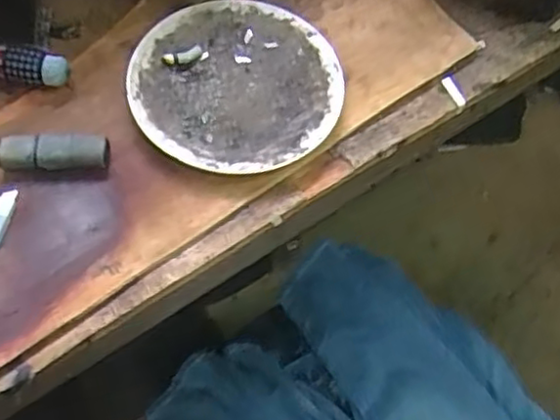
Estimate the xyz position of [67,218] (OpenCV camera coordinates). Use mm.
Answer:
(-160, 7, 531)

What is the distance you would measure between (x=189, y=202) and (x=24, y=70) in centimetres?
17.3

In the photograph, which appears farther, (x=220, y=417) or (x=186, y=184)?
(x=220, y=417)

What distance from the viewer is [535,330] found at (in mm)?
1329

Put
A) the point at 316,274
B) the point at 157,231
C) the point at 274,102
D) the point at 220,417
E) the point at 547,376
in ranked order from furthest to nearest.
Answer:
the point at 547,376, the point at 316,274, the point at 220,417, the point at 274,102, the point at 157,231

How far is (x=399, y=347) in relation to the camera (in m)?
0.869

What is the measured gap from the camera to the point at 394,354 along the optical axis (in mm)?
869

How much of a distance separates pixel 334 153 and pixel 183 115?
0.127 meters

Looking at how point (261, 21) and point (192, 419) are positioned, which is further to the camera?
point (192, 419)

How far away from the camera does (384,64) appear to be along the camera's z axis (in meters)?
0.611

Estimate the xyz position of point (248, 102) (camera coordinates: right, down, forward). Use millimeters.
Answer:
(-26, -90, 578)

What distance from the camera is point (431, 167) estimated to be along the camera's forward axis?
4.706 feet

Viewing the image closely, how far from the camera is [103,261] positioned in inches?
20.20

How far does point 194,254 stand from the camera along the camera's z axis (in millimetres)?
524

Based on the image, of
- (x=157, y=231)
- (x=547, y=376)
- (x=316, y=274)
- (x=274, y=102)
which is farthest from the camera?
(x=547, y=376)

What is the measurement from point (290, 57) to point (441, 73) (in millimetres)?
135

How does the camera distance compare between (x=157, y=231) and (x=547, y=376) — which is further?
(x=547, y=376)

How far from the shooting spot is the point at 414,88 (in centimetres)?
60.4

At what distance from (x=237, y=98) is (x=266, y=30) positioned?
2.84 inches

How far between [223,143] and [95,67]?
0.135 meters

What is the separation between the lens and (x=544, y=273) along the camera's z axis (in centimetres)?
138.5

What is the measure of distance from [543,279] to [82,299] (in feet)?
3.665

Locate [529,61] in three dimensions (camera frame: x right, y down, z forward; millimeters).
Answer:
(231, -138, 631)
